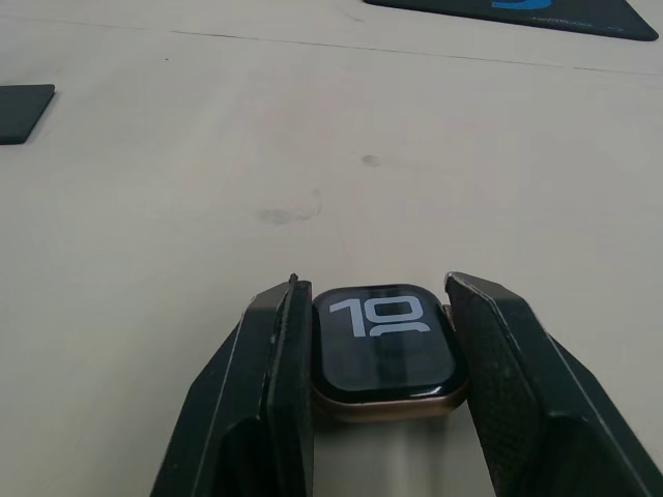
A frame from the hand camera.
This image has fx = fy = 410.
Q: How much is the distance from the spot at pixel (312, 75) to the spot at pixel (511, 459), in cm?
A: roughly 21.0 cm
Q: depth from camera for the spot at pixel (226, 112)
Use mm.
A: The camera is 188 mm from the spot at pixel (226, 112).
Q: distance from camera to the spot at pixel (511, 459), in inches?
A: Close to 2.6 in.
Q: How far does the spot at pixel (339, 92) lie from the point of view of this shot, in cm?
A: Approximately 21.0 cm.
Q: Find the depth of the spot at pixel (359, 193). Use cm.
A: The depth is 14.9 cm.
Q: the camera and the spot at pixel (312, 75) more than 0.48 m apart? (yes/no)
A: No
